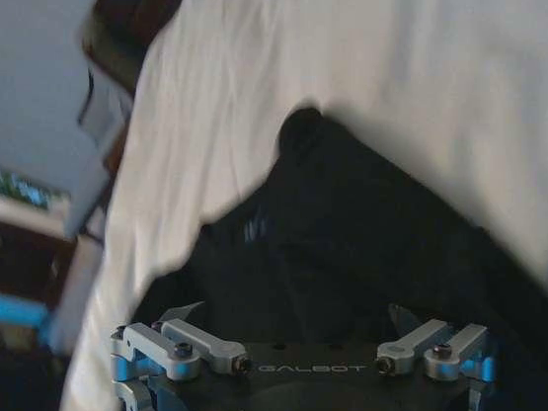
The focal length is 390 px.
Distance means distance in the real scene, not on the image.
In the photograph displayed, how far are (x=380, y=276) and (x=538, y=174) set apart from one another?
0.099 metres

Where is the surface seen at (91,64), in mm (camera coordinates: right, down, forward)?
(-1204, -927, 2591)

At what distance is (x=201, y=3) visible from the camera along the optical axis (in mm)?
958

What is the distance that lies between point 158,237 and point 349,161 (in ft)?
1.298

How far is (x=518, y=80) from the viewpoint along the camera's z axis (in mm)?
226

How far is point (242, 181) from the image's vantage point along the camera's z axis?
42.7 centimetres

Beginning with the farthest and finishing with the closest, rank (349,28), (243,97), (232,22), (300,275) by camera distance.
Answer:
(232,22)
(243,97)
(349,28)
(300,275)

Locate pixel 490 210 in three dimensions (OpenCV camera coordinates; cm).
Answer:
(11.8, 0.3, 20.9)

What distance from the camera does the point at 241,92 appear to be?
0.540 meters

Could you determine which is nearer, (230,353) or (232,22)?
(230,353)

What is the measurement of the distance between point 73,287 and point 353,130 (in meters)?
4.472

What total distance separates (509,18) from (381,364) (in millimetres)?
240

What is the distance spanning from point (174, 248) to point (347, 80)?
1.052ft

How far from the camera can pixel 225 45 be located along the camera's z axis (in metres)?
0.662

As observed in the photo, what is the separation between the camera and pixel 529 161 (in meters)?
0.203

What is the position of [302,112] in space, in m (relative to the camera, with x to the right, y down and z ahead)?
(0.027, -0.087, 0.364)

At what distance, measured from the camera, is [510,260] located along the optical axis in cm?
18.3

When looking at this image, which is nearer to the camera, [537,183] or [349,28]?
[537,183]

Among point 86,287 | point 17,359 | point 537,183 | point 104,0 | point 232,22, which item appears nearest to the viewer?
point 537,183

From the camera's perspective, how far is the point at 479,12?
10.54 inches

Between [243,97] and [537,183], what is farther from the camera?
[243,97]

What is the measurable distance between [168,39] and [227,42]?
0.656 metres

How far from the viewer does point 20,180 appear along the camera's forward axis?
4.007m
